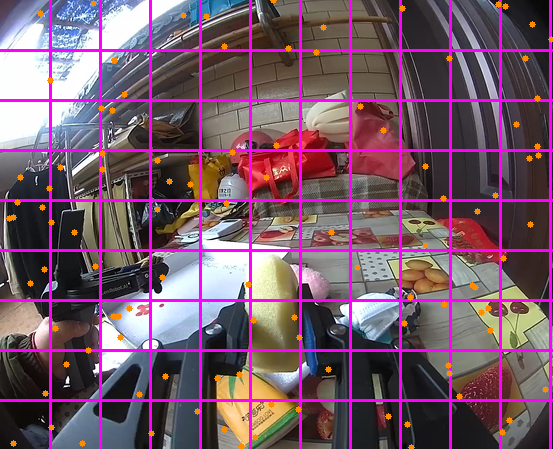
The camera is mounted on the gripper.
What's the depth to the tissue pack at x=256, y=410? About 4.6 inches
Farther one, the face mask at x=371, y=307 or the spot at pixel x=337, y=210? The spot at pixel x=337, y=210
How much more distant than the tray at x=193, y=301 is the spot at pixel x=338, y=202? About 19.8 inches
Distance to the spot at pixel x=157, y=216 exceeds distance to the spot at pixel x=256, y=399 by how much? About 37.6 inches
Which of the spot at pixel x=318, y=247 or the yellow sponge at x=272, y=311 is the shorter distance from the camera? The yellow sponge at x=272, y=311
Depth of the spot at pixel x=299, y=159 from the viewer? About 31.8 inches
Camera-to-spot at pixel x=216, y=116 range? About 46.9 inches
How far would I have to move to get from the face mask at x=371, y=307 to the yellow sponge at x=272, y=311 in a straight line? About 5.0 inches
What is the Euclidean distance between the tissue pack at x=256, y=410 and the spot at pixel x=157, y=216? About 46.6 inches
